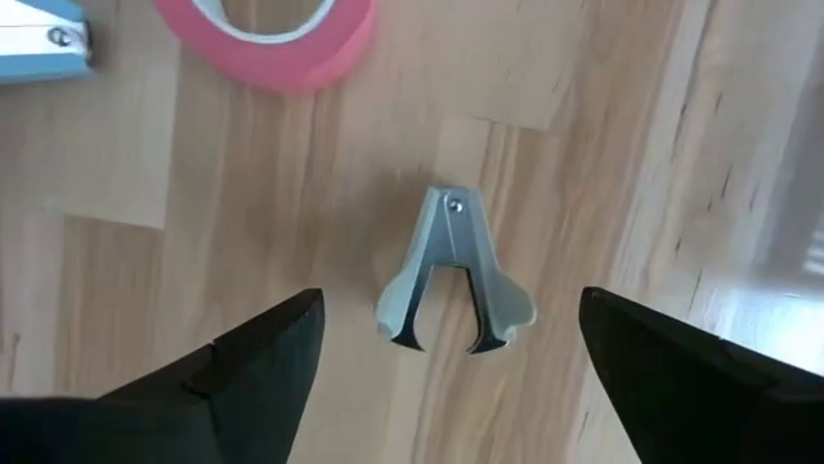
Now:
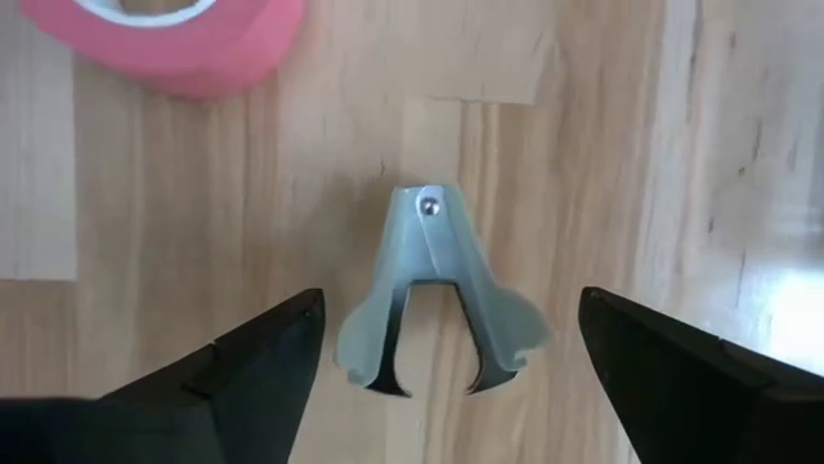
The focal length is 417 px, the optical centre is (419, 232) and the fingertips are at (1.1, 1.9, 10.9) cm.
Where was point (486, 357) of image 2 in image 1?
[484, 327]
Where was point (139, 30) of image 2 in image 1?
[250, 44]
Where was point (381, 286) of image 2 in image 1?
[412, 264]
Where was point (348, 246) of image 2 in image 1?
[384, 227]
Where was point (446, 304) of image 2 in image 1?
[456, 283]
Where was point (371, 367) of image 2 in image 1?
[397, 325]
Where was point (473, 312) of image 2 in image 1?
[478, 291]
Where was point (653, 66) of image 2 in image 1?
[650, 112]
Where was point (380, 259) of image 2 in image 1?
[413, 242]
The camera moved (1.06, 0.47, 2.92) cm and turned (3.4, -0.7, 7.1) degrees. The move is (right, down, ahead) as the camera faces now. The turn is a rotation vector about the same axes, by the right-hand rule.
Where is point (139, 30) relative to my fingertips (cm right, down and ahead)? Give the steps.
In image 1: (250, 44)
Lens distortion: small
Corrected for the turn = (250, 44) rotated by (-3.4, 0.7, -7.1) degrees = (240, 95)
Disparity in x = 240 - 139 = 101 px
Pixels from centre = 240 - 419 = -179 px
Depth = (focal length · move right - pixels from centre · move ahead) / disparity = (417 · 1.06 - (-179) · 2.92) / 101 = (442.02 - (-522.68)) / 101 = 964.7 / 101 = 9.6 cm
Right of the camera = (x - centre x) · depth / focal length = (139 - 419) · 9.6 / 417 = -6.4 cm
Down from the camera = (y - centre y) · depth / focal length = (30 - 232) · 9.6 / 417 = -4.7 cm
Offset = (right, down, depth) - fingertips = (-6.4, -4.7, 9.6) - (1.1, 1.9, 10.9) = (-7.5, -6.6, -1.3) cm
Between the fingers? no
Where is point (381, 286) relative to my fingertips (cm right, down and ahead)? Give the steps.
In image 1: (412, 264)
Lens distortion: small
Corrected for the turn = (412, 264) rotated by (-3.4, 0.7, -7.1) degrees = (423, 289)
Disparity in x = 423 - 381 = 42 px
Pixels from centre = 423 - 419 = 4 px
Depth = (focal length · move right - pixels from centre · move ahead) / disparity = (417 · 1.06 - 4 · 2.92) / 42 = (442.02 - 11.68) / 42 = 430.34 / 42 = 10.2 cm
Right of the camera = (x - centre x) · depth / focal length = (381 - 419) · 10.2 / 417 = -0.9 cm
Down from the camera = (y - centre y) · depth / focal length = (286 - 232) · 10.2 / 417 = 1.3 cm
Offset = (right, down, depth) - fingertips = (-0.9, 1.3, 10.2) - (1.1, 1.9, 10.9) = (-2.0, -0.6, -0.7) cm
Between the fingers? yes
